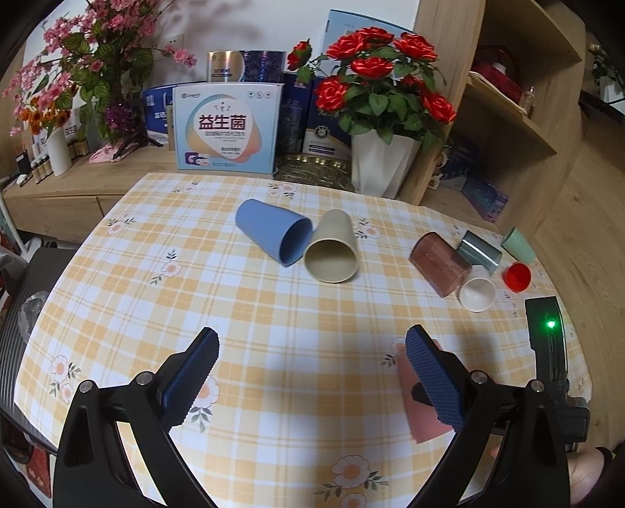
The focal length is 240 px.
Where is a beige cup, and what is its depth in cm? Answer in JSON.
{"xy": [331, 254], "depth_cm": 36.6}
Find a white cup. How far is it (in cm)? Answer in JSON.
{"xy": [478, 292], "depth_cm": 33.6}
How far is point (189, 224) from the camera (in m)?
0.378
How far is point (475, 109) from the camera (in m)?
0.616
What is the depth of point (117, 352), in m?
0.203
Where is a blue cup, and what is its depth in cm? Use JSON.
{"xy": [281, 231], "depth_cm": 30.4}
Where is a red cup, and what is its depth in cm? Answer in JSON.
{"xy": [517, 277], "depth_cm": 40.6}
